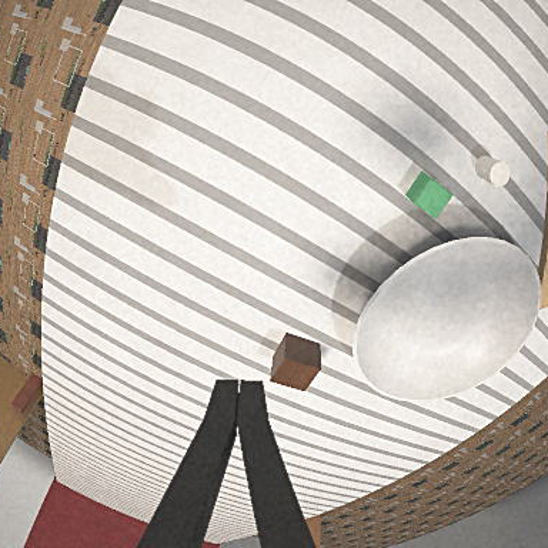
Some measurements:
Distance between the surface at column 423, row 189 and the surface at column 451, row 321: 0.13 meters
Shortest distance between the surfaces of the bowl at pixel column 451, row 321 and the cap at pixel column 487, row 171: 0.03 meters
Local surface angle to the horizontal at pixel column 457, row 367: 41°
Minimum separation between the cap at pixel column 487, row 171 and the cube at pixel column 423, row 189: 0.03 meters
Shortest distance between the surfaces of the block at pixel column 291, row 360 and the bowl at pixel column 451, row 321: 0.03 meters
